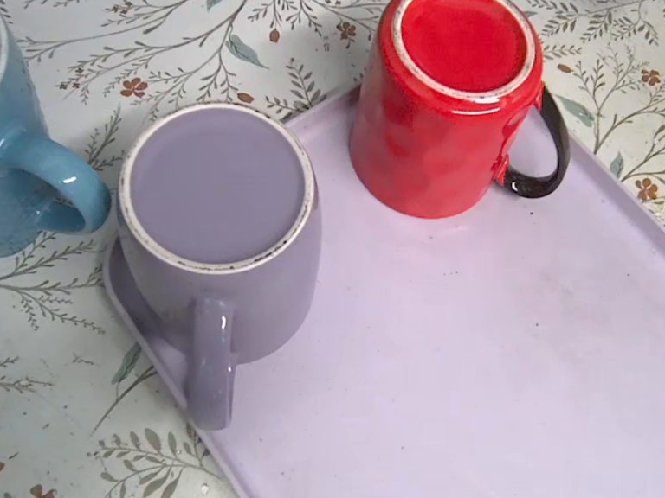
- If a horizontal line swept up the image from its bottom edge, which would it touch first, the purple mug @ <219, 199> or the red mug @ <455, 69>?
- The purple mug
- If the red mug @ <455, 69> were pushed toward the left edge of the photo, would it get horizontally farther from the purple mug @ <219, 199>?
- No
- After rotating the image 180 degrees, would the red mug @ <455, 69> be shown lower than the purple mug @ <219, 199>?
- Yes
